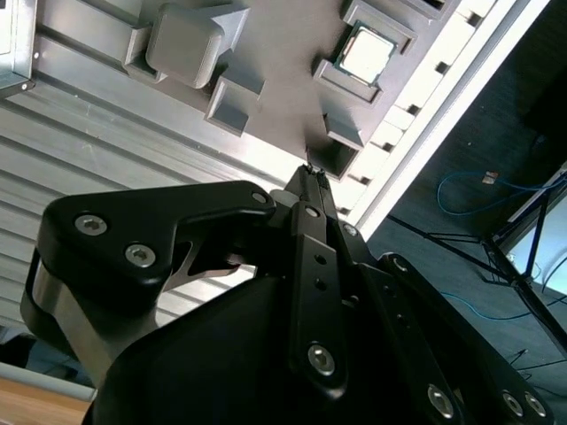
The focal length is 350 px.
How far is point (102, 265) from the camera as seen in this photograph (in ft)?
0.23

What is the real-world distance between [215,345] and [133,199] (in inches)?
1.72

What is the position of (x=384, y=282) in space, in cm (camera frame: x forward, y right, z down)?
(9.6, 2.8, 2.0)

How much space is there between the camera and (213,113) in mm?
278

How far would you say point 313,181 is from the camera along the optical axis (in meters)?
0.16

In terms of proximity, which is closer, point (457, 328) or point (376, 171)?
point (457, 328)

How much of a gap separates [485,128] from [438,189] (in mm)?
258

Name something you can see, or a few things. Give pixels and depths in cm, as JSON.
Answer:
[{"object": "matte gray fixture", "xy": [275, 43], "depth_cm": 28.1}]

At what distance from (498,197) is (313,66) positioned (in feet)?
4.23

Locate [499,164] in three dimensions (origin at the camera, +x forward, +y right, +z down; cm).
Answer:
(123.8, 77.2, -16.5)

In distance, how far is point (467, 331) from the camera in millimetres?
96

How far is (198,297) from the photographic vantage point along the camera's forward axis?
44.3 centimetres

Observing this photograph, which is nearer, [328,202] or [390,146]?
[328,202]

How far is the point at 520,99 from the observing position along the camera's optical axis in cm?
111.7

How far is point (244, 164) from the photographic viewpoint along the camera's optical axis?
0.34 m

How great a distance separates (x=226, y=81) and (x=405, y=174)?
0.637 feet

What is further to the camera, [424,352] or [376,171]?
[376,171]

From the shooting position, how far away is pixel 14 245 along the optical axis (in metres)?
0.41
